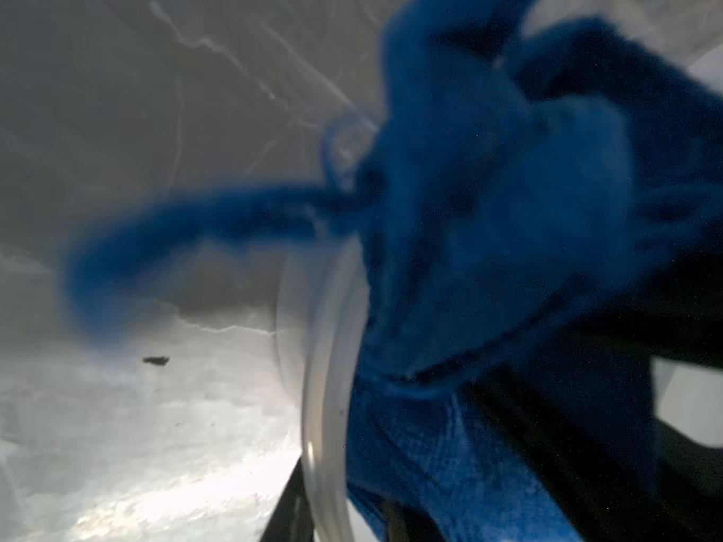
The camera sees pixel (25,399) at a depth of 0.105 m.
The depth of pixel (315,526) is 0.080 m.
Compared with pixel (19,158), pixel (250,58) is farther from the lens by 0.026 m.
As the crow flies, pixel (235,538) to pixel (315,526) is 0.086 m.
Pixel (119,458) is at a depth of 0.119 m.
